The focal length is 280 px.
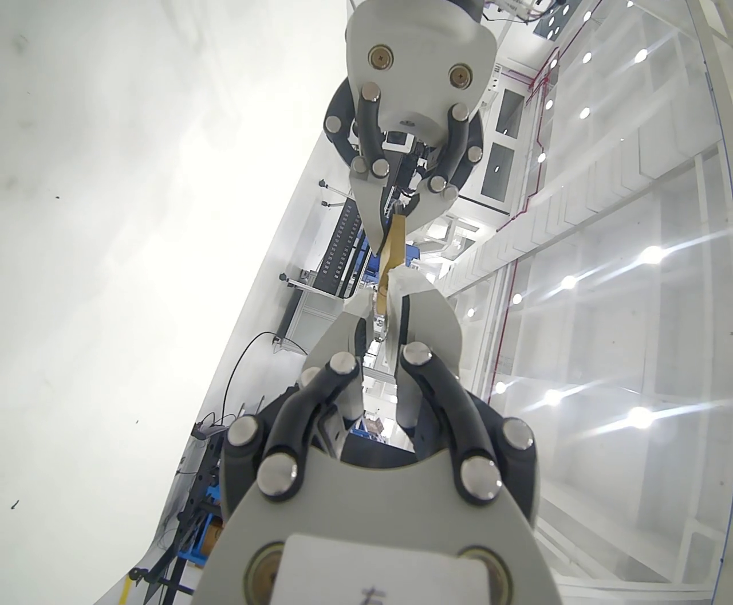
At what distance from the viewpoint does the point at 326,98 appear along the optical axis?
520 millimetres

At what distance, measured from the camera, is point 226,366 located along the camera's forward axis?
2232 millimetres

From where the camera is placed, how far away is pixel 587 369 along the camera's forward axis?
8.902ft

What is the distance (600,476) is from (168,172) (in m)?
3.404

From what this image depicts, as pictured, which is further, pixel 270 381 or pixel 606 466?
pixel 270 381

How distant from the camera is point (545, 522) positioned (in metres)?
2.512

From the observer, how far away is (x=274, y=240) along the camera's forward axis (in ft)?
7.763

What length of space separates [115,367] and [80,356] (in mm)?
47

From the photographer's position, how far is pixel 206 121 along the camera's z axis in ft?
0.860

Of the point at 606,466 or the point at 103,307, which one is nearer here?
the point at 103,307

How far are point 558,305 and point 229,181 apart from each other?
3942 mm

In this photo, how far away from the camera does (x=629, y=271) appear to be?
2.581 metres

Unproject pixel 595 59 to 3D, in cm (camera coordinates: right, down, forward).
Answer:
(347.4, -361.0, 384.7)

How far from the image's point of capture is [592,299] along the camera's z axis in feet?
9.522

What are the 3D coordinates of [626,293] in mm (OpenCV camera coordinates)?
(2485, 12, 2547)

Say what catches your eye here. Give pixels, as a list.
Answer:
- key [378,300]
- lock [393,243]

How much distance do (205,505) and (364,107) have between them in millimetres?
2859

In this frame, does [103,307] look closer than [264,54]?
Yes
